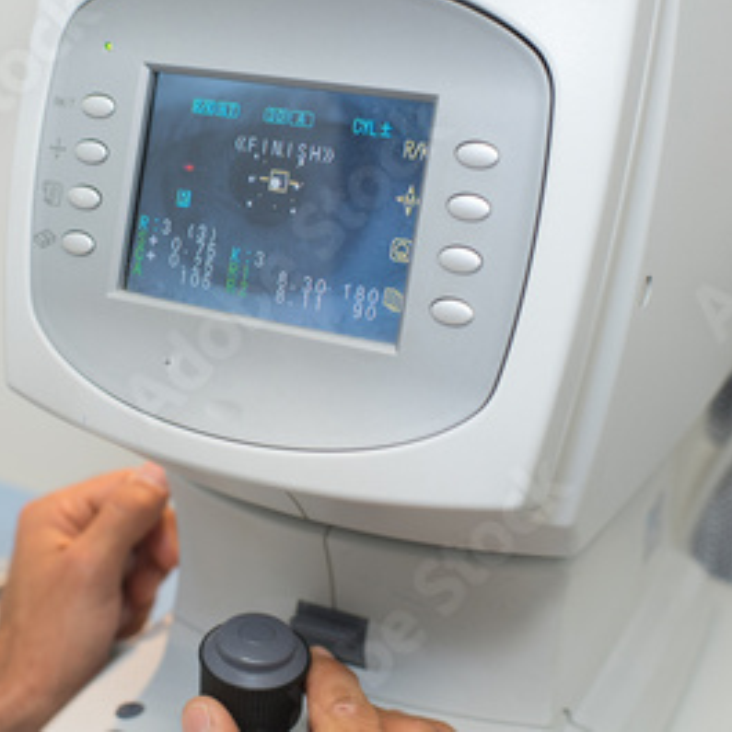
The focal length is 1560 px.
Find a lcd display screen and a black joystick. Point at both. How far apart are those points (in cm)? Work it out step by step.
Lcd display screen: at (280, 203), depth: about 61.0 cm
Black joystick: at (255, 672), depth: about 58.6 cm
Difference in the image plane: about 17.7 cm
Depth difference = 61.0 - 58.6 = 2.4 cm
Distance = sqrt(difference in the image plane^2 + depth difference^2) = sqrt(17.7^2 + 2.4^2) = 17.9 cm
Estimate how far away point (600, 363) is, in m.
0.579
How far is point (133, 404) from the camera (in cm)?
62.4
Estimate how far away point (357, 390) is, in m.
0.594
